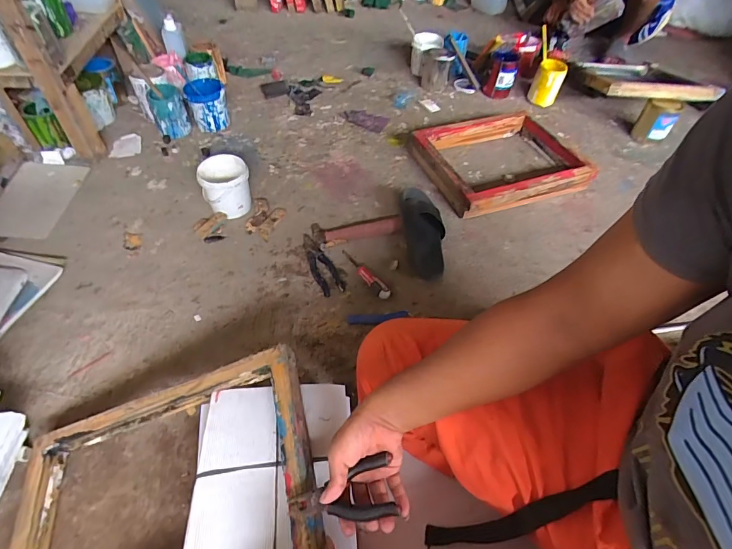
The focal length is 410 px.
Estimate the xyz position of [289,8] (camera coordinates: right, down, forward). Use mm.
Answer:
(-315, -1093, 1679)

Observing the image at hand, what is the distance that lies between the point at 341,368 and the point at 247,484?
284mm

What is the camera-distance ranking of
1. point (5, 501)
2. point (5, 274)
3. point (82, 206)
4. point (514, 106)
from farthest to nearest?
point (514, 106), point (82, 206), point (5, 274), point (5, 501)

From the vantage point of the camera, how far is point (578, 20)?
1.38 m

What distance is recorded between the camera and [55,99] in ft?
3.18

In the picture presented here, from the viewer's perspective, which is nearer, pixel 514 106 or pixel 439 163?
pixel 439 163

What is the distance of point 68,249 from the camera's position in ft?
3.11

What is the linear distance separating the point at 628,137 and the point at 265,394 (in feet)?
4.42

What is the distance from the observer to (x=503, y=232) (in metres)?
1.07

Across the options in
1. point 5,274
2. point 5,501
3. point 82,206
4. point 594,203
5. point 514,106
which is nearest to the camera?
point 5,501

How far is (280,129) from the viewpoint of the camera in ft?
4.20

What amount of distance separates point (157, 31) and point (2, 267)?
88.1cm

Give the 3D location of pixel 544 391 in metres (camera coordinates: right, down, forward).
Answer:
(0.211, 0.138, 0.483)

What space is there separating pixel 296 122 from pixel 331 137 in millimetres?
134

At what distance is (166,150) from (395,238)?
0.71 m

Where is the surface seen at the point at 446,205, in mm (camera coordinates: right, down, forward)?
(218, -187, 1107)

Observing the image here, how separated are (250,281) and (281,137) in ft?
1.79

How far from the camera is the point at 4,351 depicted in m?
0.77

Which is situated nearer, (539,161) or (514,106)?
(539,161)

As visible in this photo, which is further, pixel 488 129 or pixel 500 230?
pixel 488 129

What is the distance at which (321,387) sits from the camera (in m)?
0.66

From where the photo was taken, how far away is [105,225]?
100.8 cm

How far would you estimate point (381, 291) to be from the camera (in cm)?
90.7
